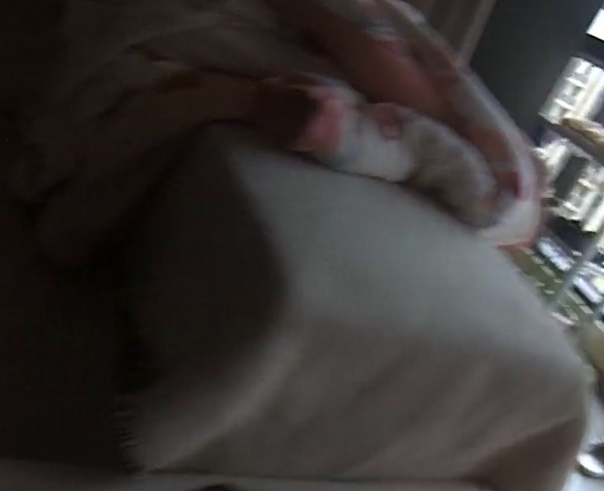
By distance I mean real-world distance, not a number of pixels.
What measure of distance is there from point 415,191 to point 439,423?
20.5 centimetres

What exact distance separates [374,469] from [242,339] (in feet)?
0.41

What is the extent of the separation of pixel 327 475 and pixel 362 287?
114mm

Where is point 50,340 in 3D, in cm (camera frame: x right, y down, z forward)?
(-20.0, 6.9, 45.6)

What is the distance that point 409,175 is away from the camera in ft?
1.54

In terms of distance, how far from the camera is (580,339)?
2.20 metres

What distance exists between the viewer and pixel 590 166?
7.843 ft

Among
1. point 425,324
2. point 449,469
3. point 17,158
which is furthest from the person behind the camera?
point 17,158

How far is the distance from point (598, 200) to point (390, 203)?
2016 millimetres

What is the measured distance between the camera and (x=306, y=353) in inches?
10.93

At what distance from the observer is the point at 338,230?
1.161 feet

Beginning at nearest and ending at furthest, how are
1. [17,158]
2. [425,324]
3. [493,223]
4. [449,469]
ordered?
[425,324], [449,469], [493,223], [17,158]

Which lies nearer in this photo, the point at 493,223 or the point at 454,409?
the point at 454,409

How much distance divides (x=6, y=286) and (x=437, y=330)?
0.37 m

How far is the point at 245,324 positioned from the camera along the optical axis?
30.0 centimetres

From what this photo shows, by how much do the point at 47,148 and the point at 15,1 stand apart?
24.7cm

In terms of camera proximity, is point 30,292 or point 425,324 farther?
point 30,292

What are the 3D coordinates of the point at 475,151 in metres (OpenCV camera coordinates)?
(0.136, -0.077, 0.475)

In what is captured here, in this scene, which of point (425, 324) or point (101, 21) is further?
point (101, 21)

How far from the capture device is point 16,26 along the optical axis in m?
0.66

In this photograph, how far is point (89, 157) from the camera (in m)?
0.51

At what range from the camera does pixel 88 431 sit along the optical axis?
39.5 centimetres

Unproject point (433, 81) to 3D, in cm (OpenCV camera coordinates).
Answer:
(10.5, -13.7, 48.6)
